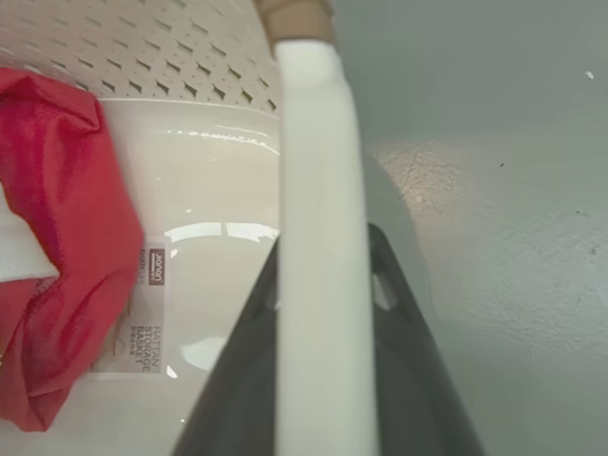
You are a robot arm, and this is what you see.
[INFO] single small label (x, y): (x=145, y=317)
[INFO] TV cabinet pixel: no TV cabinet visible
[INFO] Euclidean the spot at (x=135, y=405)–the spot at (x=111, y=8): 149 millimeters
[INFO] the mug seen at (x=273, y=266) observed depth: not in frame
